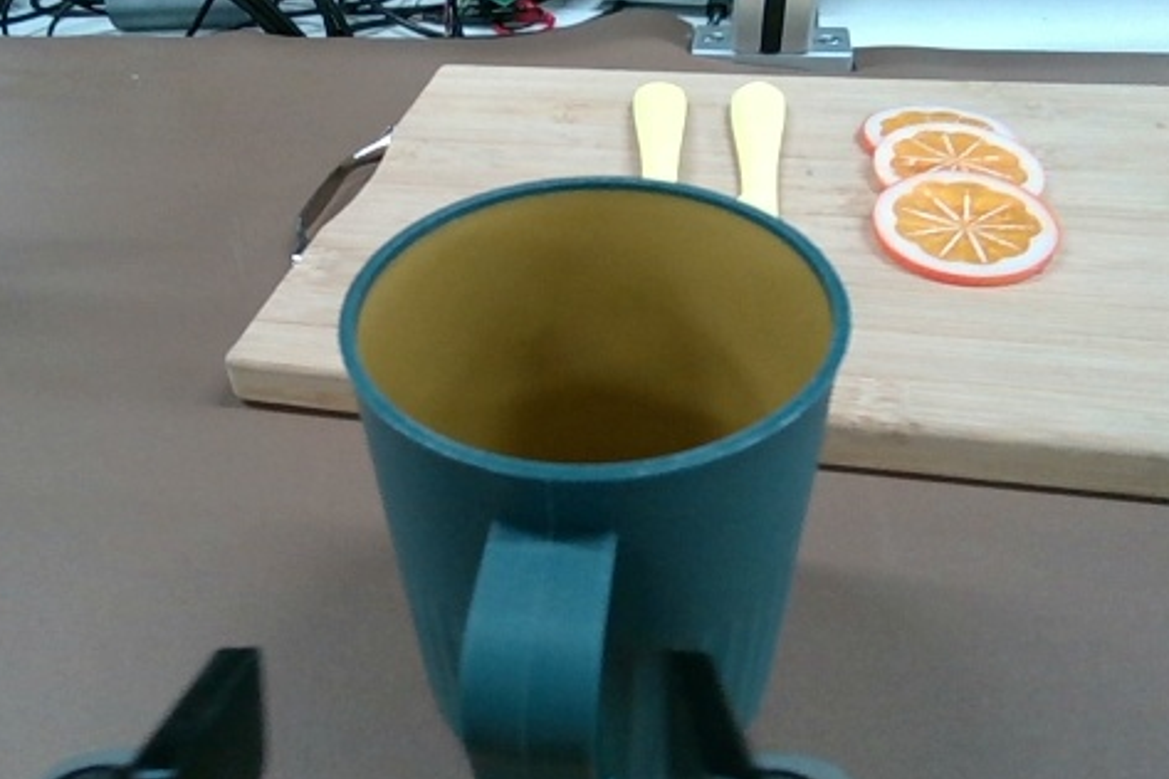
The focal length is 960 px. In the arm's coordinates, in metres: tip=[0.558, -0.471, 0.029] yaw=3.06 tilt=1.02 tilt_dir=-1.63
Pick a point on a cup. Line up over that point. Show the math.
Cup: pixel (589, 404)
Going straight down, the gripper lands at: (461, 726)
Error right in the picture ~ 0.026 m
Error up in the picture ~ 0.071 m
Picture right, in the arm's axes = (cos(yaw), sin(yaw)) = (cos(3.06), sin(3.06)) = (-0.997, 0.082)
Picture up, in the arm's axes = (-sin(yaw), cos(yaw)) = (-0.082, -0.997)
Move = error right * picture right + error up * picture up = 0.026 * (-0.997, 0.082) + 0.071 * (-0.082, -0.997) = (-0.032, -0.069) m
New position = tip + move = (0.558, -0.471) + (-0.032, -0.069) = (0.526, -0.540) m
Length of the move = sqrt((-0.032)**2 + (-0.069)**2) = 0.076 m
Lined up before the move (within 0.02 m)? 0.076 >= 0.02, so no
